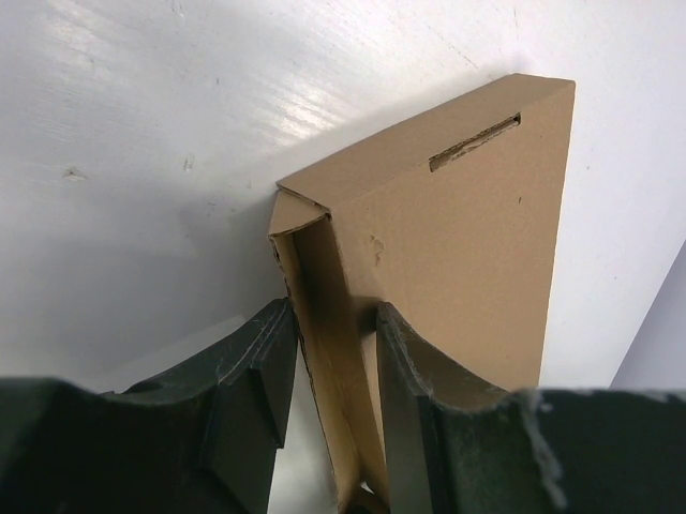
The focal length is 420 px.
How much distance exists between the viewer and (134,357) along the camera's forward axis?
5.08 inches

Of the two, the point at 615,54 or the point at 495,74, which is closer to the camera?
the point at 495,74

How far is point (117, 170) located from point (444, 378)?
9.4 cm

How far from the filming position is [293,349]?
0.13 metres

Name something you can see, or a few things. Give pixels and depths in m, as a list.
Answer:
- paper box (461, 237): 0.163 m

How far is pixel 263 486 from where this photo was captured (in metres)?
0.10

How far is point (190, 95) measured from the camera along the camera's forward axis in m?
0.11

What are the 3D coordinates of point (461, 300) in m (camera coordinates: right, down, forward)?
(0.050, 0.017, 0.183)

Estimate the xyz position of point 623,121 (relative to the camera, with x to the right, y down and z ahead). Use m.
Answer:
(0.188, -0.095, 0.282)

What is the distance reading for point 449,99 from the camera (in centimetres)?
17.2

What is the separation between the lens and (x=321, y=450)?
8.27 inches

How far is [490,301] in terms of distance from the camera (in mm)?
201

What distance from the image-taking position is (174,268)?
0.13 m

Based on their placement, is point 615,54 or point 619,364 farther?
point 619,364

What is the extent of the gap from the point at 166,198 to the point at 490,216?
0.12m

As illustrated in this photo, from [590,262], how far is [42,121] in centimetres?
36.8

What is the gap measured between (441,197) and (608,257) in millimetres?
299

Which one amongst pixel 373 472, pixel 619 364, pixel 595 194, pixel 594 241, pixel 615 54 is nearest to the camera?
pixel 373 472
